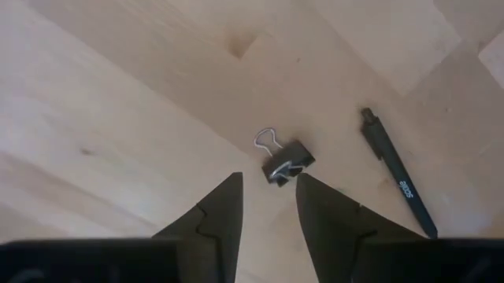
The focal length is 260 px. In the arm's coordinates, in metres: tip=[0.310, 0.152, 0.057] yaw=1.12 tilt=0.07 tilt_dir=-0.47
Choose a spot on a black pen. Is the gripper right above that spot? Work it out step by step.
Black pen: at (373, 130)
Spot straight below the gripper: (267, 128)
Offset right in the image ≈ 0.069 m
Offset up in the image ≈ -0.001 m
Image right, in the arm's axes = (cos(yaw), sin(yaw)) = (cos(1.12), sin(1.12)) = (0.436, 0.900)
Image up, in the arm's axes = (-sin(yaw), cos(yaw)) = (-0.900, 0.436)
Move = offset right × image right + offset up × image up = 0.069 × (0.436, 0.900) + (-0.001) × (-0.900, 0.436) = (0.031, 0.062) m
Goal = tip + move = (0.310, 0.152) + (0.031, 0.062) = (0.341, 0.214) m
Distance to move = √(0.031² + 0.062²) = 0.069 m
Lined up (within 0.02 m)? 0.069 ≥ 0.02, so no
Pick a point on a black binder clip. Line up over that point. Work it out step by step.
Black binder clip: at (291, 158)
Spot straight below the gripper: (267, 128)
Offset right in the image ≈ 0.016 m
Offset up in the image ≈ -0.020 m
Image right, in the arm's axes = (cos(yaw), sin(yaw)) = (cos(1.12), sin(1.12)) = (0.436, 0.900)
Image up, in the arm's axes = (-sin(yaw), cos(yaw)) = (-0.900, 0.436)
Move = offset right × image right + offset up × image up = 0.016 × (0.436, 0.900) + (-0.020) × (-0.900, 0.436) = (0.025, 0.006) m
Goal = tip + move = (0.310, 0.152) + (0.025, 0.006) = (0.335, 0.158) m
Distance to move = √(0.025² + 0.006²) = 0.026 m
Already lined up (within 0.02 m)? 0.026 ≥ 0.02, so no
